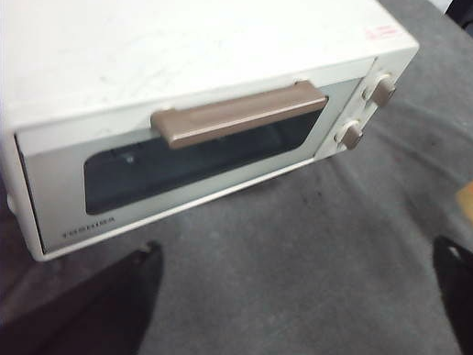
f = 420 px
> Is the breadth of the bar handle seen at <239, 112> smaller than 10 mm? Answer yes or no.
No
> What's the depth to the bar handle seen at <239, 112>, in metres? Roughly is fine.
0.29 m
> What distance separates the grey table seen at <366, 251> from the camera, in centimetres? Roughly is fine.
49 cm
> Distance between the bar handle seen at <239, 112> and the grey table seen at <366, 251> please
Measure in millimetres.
277 mm
